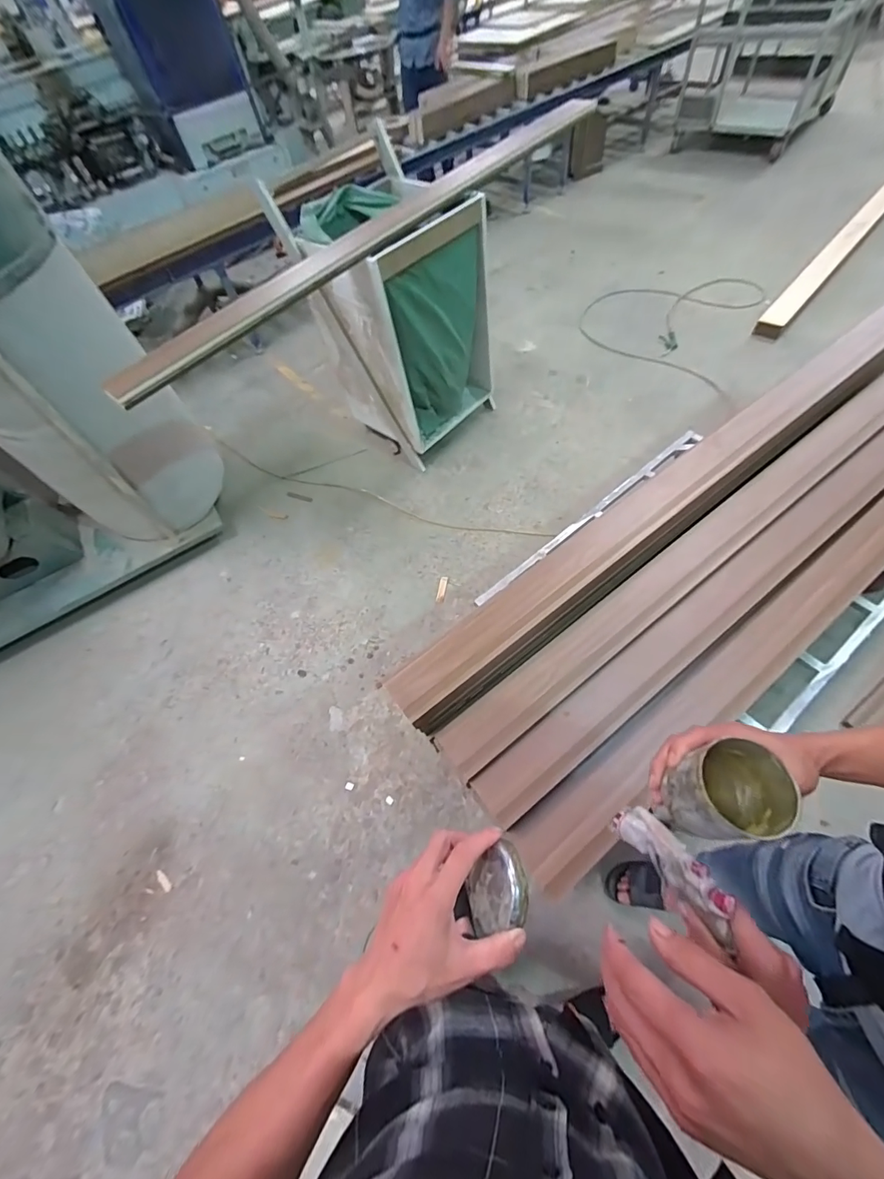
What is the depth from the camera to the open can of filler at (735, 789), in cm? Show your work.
Opposite edges: (653, 808), (800, 807)
True size across the view ~ 13.9 cm
Size in the image = sqrt((800 - 653)**2 + (808 - 807)**2) = 147 px
Focal length ~ 440 px
Distance from the camera = focal length * true size / size in the image = 440 * 13.9 / 147 = 41.6 cm
